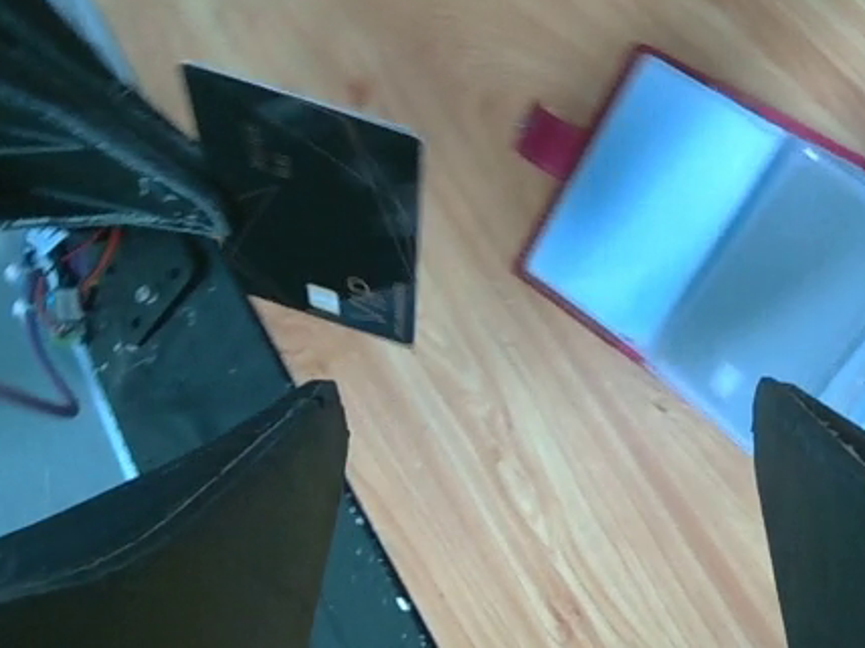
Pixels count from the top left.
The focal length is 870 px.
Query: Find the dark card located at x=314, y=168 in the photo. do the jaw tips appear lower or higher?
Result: Lower.
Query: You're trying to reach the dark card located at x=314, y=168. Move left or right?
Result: Left.
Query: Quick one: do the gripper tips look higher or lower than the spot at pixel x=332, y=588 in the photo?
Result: Higher.
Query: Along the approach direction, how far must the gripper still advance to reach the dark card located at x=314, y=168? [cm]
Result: 6.5 centimetres.
